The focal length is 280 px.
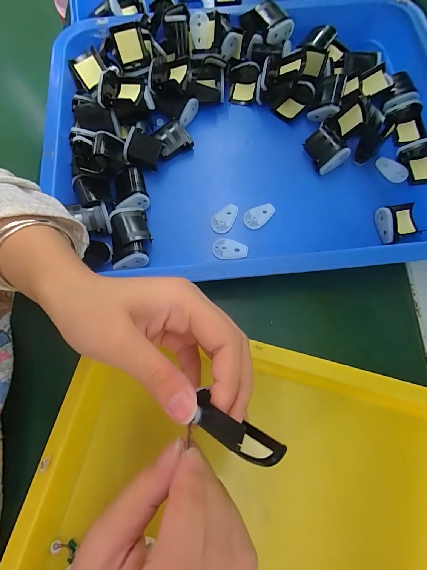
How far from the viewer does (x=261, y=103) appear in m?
0.333

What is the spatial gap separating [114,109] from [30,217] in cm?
17.0

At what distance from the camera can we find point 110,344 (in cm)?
13.1

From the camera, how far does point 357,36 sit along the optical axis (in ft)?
1.150

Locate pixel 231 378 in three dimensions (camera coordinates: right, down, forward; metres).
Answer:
(0.009, 0.044, 0.132)

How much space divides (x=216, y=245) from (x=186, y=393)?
0.183 metres

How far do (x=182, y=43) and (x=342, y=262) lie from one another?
0.984 feet

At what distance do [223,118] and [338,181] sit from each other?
156mm

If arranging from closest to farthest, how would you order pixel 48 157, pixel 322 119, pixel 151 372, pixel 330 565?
pixel 151 372 < pixel 330 565 < pixel 48 157 < pixel 322 119

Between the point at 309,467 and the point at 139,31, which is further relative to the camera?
the point at 139,31

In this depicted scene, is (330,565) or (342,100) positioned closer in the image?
(330,565)

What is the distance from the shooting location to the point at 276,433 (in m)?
0.267

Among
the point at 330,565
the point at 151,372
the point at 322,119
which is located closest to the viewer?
the point at 151,372

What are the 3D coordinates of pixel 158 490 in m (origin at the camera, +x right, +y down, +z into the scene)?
(-0.023, 0.087, 0.118)

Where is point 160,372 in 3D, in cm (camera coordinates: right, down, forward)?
(-2.5, 4.1, 13.1)

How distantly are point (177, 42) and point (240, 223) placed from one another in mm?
216

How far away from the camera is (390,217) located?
275 millimetres

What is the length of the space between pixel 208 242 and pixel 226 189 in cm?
6.6

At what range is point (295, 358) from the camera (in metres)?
0.232

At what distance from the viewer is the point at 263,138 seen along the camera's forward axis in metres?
0.324

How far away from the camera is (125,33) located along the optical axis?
0.967 feet

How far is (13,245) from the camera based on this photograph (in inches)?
7.41

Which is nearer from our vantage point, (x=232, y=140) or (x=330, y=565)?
(x=330, y=565)
